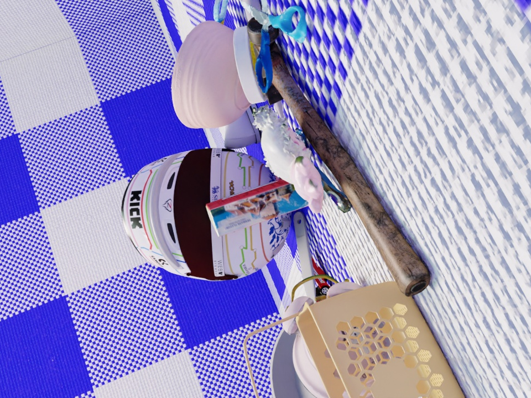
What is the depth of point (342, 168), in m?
0.482
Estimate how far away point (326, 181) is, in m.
0.575
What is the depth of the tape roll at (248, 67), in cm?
63.4
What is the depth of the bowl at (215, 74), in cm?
71.0
